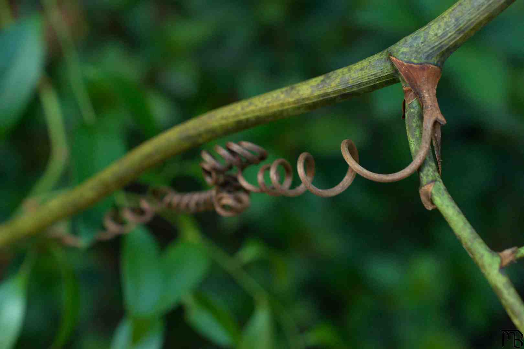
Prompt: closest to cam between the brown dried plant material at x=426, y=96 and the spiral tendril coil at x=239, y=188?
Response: The brown dried plant material.

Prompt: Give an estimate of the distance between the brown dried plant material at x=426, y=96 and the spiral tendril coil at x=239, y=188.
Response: 4.9 cm.

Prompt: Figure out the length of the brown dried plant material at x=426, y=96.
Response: 1.8 cm.

